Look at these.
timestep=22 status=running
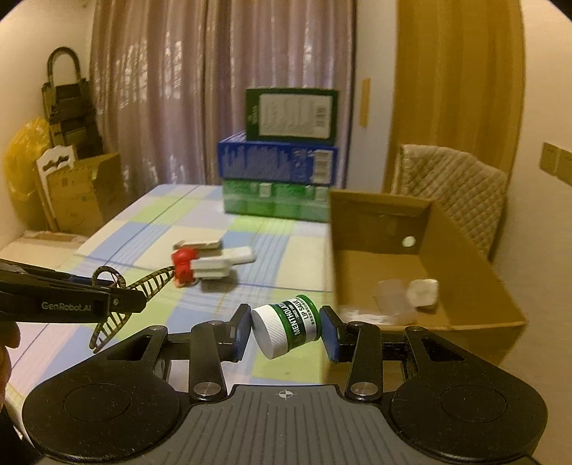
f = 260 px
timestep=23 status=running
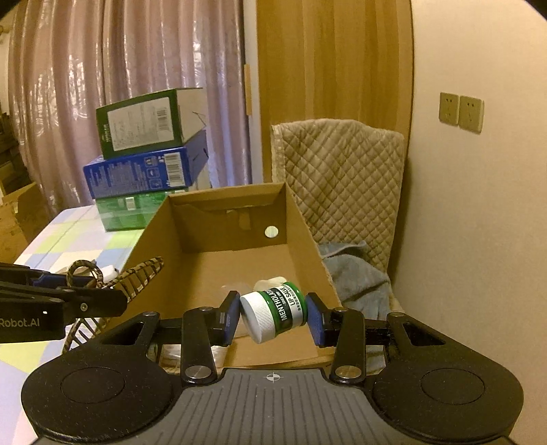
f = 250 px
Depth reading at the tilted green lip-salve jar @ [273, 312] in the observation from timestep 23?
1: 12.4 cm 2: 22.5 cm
1
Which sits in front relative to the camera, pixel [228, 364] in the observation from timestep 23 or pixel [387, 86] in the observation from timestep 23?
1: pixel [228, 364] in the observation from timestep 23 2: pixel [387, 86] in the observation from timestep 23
1
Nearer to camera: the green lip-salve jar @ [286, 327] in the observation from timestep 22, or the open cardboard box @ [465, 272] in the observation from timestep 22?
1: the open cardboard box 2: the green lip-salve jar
2
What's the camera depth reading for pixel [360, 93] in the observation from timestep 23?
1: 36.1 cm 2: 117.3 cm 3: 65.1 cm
3
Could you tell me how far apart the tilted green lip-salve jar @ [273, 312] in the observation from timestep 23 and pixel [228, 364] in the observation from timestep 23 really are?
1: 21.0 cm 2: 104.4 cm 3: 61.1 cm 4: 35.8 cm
1
